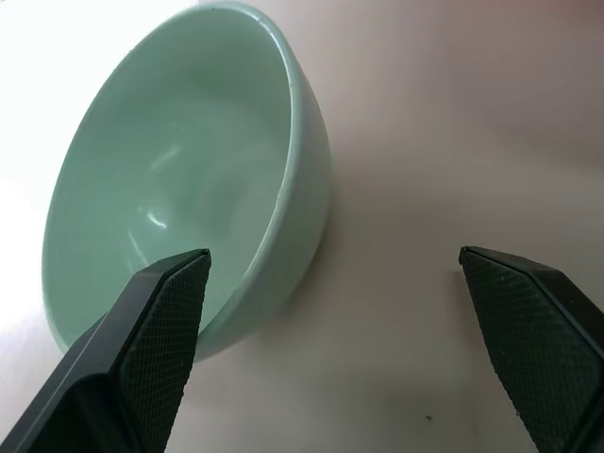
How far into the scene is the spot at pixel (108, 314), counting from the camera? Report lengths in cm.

6.7 centimetres or so.

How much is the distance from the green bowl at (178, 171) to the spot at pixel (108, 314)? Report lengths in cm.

11.7 centimetres

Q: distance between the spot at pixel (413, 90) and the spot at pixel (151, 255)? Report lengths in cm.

It's about 13.1 centimetres.

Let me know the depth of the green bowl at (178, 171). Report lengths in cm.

That's 17.4 centimetres.

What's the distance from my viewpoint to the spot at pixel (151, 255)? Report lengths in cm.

The spot at pixel (151, 255) sits about 16.8 centimetres away.

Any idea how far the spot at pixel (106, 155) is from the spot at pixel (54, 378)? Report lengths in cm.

Roughly 13.1 centimetres.

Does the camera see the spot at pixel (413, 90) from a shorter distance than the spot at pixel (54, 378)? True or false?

false

